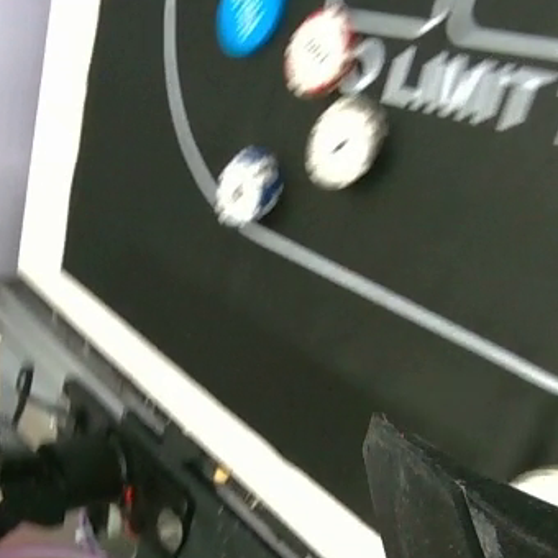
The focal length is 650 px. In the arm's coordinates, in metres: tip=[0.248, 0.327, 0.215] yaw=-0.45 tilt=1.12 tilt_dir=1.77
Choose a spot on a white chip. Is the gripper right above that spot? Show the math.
White chip: at (347, 137)
Going straight down, the gripper lands at: (554, 371)
Error right in the image ~ -0.096 m
Error up in the image ~ 0.114 m
Image right, in the arm's axes = (cos(yaw), sin(yaw)) = (cos(-0.45), sin(-0.45)) = (0.900, -0.435)
Image up, in the arm's axes = (-sin(yaw), cos(yaw)) = (0.435, 0.900)
Move = error right * image right + error up * image up = -0.096 * (0.900, -0.435) + 0.114 * (0.435, 0.900) = (-0.037, 0.144) m
Target = tip + move = (0.248, 0.327) + (-0.037, 0.144) = (0.211, 0.471) m
Length of the move = sqrt((-0.037)**2 + 0.144**2) = 0.149 m
Lined up (within 0.02 m)? 0.149 >= 0.02, so no
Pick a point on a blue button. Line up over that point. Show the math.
Blue button: at (253, 0)
Going straight down, the gripper lands at: (554, 371)
Error right in the image ~ -0.167 m
Error up in the image ~ 0.208 m
Image right, in the arm's axes = (cos(yaw), sin(yaw)) = (cos(-0.45), sin(-0.45)) = (0.900, -0.435)
Image up, in the arm's axes = (-sin(yaw), cos(yaw)) = (0.435, 0.900)
Move = error right * image right + error up * image up = -0.167 * (0.900, -0.435) + 0.208 * (0.435, 0.900) = (-0.060, 0.260) m
Target = tip + move = (0.248, 0.327) + (-0.060, 0.260) = (0.188, 0.587) m
Length of the move = sqrt((-0.060)**2 + 0.260**2) = 0.267 m
Lined up to begin with (within 0.02 m)? 0.267 >= 0.02, so no
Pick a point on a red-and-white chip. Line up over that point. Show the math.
Red-and-white chip: at (319, 54)
Going straight down, the gripper lands at: (554, 371)
Error right in the image ~ -0.117 m
Error up in the image ~ 0.161 m
Image right, in the arm's axes = (cos(yaw), sin(yaw)) = (cos(-0.45), sin(-0.45)) = (0.900, -0.435)
Image up, in the arm's axes = (-sin(yaw), cos(yaw)) = (0.435, 0.900)
Move = error right * image right + error up * image up = -0.117 * (0.900, -0.435) + 0.161 * (0.435, 0.900) = (-0.035, 0.196) m
Target = tip + move = (0.248, 0.327) + (-0.035, 0.196) = (0.213, 0.523) m
Length of the move = sqrt((-0.035)**2 + 0.196**2) = 0.199 m
Lined up to begin with (within 0.02 m)? 0.199 >= 0.02, so no
